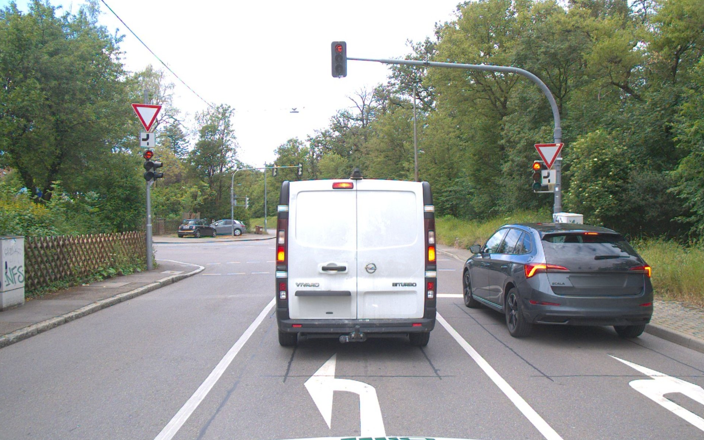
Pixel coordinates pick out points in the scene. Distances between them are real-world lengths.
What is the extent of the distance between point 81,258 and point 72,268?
16.8 inches

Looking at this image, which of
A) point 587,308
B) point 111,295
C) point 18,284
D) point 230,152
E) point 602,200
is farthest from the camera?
point 230,152

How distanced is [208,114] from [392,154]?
72.9ft

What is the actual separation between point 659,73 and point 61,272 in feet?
69.2

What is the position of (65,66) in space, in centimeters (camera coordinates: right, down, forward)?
(-746, -379, 1556)

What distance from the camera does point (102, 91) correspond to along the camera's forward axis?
1821 centimetres

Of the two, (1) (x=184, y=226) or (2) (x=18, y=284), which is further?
(1) (x=184, y=226)

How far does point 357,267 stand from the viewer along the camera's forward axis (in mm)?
6531

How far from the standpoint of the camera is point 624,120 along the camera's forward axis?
827 inches

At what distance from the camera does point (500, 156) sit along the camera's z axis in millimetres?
34325

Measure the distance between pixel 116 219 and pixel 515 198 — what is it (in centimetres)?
2033

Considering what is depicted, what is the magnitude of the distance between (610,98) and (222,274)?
18.0 meters

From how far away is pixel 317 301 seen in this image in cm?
654

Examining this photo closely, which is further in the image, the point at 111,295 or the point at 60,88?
the point at 60,88

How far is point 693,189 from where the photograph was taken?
16.6 m

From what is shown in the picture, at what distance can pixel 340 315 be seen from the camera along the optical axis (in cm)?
654

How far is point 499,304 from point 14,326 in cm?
702

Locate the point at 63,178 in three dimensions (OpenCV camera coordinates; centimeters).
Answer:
(-816, -112, 1690)

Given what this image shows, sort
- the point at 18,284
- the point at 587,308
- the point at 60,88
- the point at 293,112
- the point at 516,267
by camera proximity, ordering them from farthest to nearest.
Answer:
the point at 293,112 → the point at 60,88 → the point at 18,284 → the point at 516,267 → the point at 587,308

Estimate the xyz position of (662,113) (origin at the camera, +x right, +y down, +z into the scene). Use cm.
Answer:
(1052, -343, 2009)

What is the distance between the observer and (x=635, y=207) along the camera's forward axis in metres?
22.6

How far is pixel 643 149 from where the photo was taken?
20528 mm

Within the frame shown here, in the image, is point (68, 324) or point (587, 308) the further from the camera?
point (68, 324)
